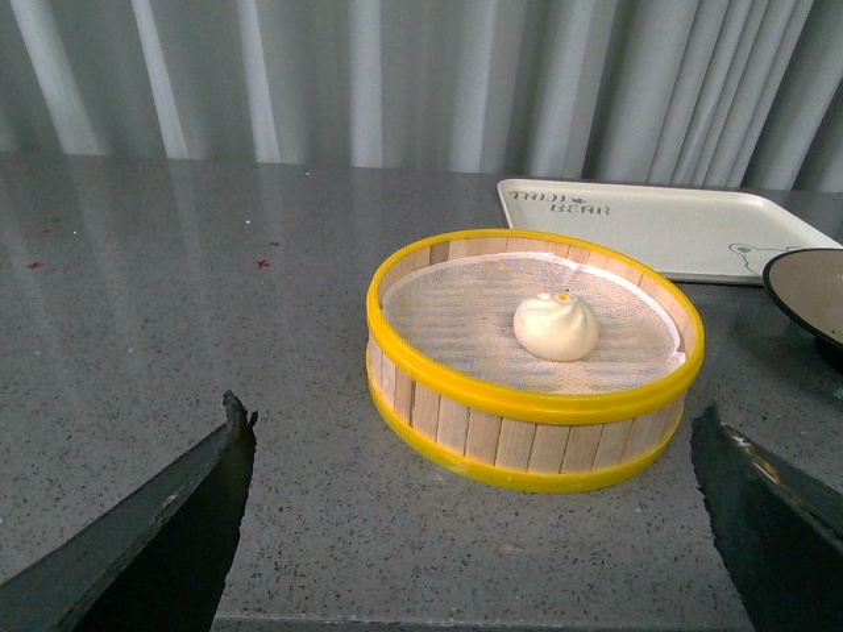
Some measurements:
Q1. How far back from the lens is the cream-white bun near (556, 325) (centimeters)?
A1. approx. 34.3 cm

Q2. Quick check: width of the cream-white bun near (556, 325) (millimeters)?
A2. approx. 56 mm

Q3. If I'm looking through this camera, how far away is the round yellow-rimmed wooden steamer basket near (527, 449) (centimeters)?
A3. approx. 27.9 cm

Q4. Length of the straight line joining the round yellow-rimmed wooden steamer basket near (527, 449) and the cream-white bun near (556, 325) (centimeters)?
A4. approx. 9.7 cm

